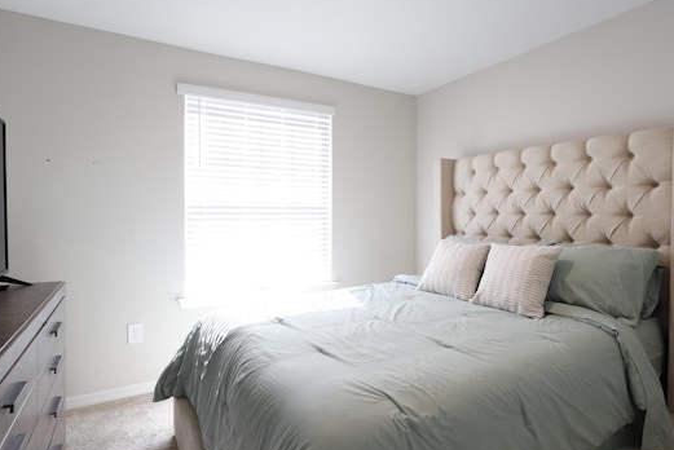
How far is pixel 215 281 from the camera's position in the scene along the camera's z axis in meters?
3.07

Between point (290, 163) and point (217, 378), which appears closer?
point (217, 378)

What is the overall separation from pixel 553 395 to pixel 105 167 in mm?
2791

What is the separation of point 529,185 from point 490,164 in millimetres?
370

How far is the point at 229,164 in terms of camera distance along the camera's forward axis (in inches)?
122

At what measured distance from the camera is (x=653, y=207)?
1980 mm

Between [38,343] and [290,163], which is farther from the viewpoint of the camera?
[290,163]

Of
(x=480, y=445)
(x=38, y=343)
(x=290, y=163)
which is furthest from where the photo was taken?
(x=290, y=163)

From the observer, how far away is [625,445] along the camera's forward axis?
1575 mm

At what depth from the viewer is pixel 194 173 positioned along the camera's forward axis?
298cm

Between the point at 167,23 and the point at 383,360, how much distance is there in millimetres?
2384

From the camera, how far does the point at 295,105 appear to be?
10.7ft

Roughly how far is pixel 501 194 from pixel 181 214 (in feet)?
7.49

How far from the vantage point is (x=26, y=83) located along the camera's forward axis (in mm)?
2534

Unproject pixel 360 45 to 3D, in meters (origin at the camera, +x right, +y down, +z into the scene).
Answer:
(0.17, -1.24, 2.80)

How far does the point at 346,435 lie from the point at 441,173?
258 centimetres

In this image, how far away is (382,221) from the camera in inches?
147

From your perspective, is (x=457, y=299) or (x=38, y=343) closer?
(x=38, y=343)

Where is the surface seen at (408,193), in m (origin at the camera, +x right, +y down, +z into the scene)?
(0.70, -0.31, 3.88)

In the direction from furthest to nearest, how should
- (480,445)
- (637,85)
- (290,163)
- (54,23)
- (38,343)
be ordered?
(290,163)
(54,23)
(637,85)
(38,343)
(480,445)

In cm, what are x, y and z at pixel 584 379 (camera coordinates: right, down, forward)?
(91, 57, 142)

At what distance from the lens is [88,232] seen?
8.80 feet

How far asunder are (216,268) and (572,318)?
2349 millimetres
